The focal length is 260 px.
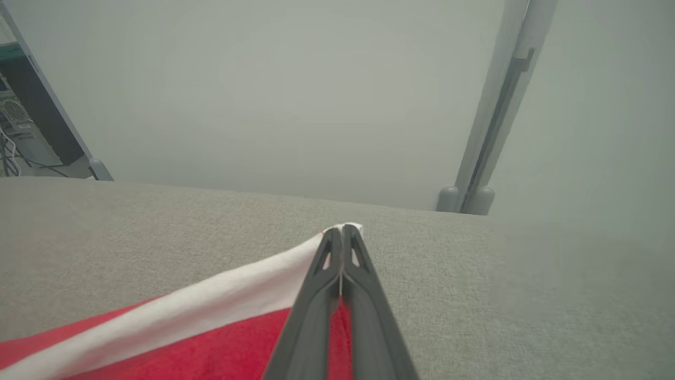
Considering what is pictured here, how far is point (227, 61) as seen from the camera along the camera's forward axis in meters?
0.492

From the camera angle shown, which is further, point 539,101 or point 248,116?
point 248,116

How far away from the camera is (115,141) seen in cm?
61.5

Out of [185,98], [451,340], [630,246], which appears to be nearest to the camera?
[451,340]

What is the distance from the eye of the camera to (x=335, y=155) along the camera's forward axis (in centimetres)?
56.7

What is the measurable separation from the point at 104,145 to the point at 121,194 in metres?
0.393

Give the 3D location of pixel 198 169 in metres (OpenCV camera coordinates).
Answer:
(-0.360, -0.111, 0.674)

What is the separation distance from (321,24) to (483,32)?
25.4 centimetres

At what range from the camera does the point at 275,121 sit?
1.793ft

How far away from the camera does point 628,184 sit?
0.477 m

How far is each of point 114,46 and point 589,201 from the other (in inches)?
38.00

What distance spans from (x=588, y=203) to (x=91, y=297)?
31.17 inches

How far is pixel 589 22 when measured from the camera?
0.352m

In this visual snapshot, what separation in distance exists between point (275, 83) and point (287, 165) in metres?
0.177

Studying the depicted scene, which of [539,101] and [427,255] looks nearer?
[427,255]

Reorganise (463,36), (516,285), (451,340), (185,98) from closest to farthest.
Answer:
(451,340) < (516,285) < (463,36) < (185,98)

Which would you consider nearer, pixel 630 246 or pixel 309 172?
pixel 630 246

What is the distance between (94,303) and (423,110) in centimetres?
51.5

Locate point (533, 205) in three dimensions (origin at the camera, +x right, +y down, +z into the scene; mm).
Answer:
(423, -14, 552)

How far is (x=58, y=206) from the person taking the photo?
32.5 centimetres

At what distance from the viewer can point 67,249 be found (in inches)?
9.98

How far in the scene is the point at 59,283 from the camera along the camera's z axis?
0.219m

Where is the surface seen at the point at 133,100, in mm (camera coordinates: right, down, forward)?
(-445, -245, 556)
